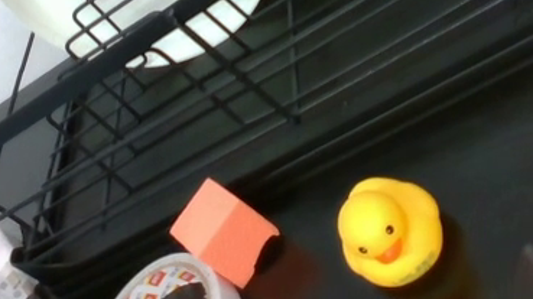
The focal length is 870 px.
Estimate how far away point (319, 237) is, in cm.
44.6
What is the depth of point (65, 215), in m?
0.605
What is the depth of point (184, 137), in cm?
56.7
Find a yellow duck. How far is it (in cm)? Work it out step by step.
Pixel: (387, 215)
Endpoints: (390, 179), (390, 286)
Size in the image = 286 - 179 = 107 px
True size: about 5.0 cm
Depth = focal length * true size / size in the image = 870 * 5.0 / 107 = 40.7 cm
